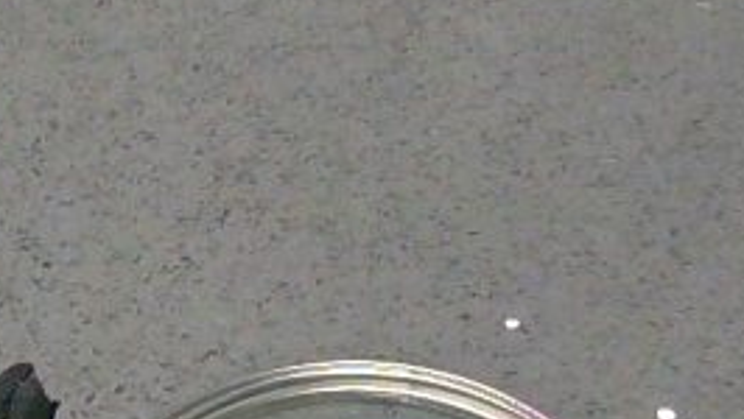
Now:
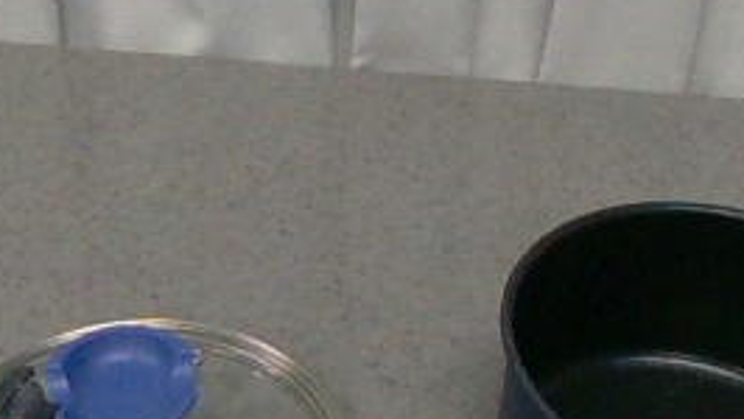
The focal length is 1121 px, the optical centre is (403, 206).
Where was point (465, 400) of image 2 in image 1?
out of view
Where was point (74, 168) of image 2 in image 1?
[391, 50]
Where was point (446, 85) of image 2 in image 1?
out of view
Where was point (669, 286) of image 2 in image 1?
out of view
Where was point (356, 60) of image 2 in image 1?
out of view
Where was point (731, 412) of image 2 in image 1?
out of view
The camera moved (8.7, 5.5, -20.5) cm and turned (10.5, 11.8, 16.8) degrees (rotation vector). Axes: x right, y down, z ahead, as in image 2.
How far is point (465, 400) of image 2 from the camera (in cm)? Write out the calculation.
Same point in image 1: out of view, so can't triangulate
Depth ≈ 48.7 cm
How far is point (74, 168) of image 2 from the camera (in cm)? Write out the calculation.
Same point in image 1: (391, 50)
Lens distortion: small
With the camera's turn undone = (391, 50) rotated by (-10.5, -11.8, -16.8) degrees = (144, 297)
Parallax in y = 297 - 168 = 129 px
Pixels from centre = 297 - 206 = 91 px
Depth = (focal length * move down - pixels from centre * move ahead) / parallax = (1121 * 5.5 - 91 * (-20.5)) / 129 = (6165.5 - (-1865.5)) / 129 = 8031 / 129 = 62.3 cm
